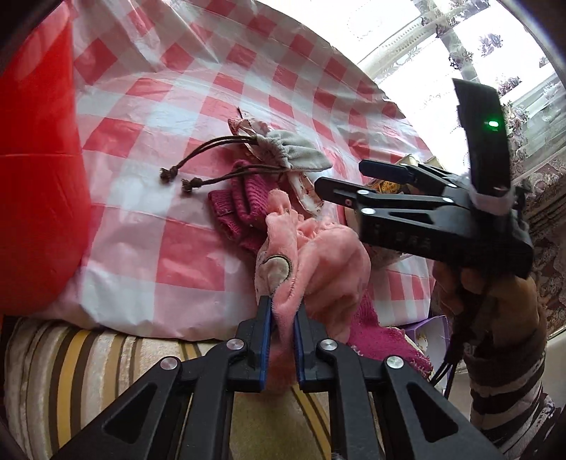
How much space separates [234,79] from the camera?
12.52 inches

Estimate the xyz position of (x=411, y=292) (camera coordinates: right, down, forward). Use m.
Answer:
(0.269, 0.097, 0.378)

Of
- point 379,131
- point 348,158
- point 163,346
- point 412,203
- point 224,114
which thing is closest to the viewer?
point 412,203

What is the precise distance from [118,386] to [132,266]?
0.287 ft

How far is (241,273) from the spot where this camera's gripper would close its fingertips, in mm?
65

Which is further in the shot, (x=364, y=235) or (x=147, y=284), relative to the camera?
(x=147, y=284)

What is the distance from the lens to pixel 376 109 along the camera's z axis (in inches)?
19.56

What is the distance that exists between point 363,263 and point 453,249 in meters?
0.077

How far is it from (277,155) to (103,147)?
0.179 metres

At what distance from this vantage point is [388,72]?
512mm

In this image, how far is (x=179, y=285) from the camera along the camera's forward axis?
15.2 centimetres

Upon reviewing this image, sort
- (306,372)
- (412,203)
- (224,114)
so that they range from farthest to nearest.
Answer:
(224,114), (412,203), (306,372)

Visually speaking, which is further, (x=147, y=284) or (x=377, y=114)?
(x=377, y=114)

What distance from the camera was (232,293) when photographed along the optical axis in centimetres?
17.4

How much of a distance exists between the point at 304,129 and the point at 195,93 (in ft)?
0.690

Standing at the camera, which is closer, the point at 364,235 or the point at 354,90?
the point at 364,235

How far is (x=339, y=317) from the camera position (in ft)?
0.475

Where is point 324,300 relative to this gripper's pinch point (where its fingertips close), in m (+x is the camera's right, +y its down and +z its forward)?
(0.030, 0.002, 0.006)

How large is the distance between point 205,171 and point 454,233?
0.704ft

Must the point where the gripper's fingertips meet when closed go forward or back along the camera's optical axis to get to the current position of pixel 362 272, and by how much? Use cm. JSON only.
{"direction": "forward", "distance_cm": 2.4}

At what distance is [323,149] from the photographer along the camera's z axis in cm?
36.8

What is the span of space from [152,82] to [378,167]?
31.8 centimetres

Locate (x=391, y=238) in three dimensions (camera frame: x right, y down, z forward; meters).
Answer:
(0.059, -0.003, 0.103)

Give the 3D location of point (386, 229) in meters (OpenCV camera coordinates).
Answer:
(0.055, -0.007, 0.103)

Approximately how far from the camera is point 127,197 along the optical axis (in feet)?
0.486

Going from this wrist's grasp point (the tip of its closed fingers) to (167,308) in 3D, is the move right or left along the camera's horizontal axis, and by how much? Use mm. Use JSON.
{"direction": "left", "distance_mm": 81}

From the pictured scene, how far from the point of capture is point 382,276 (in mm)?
325
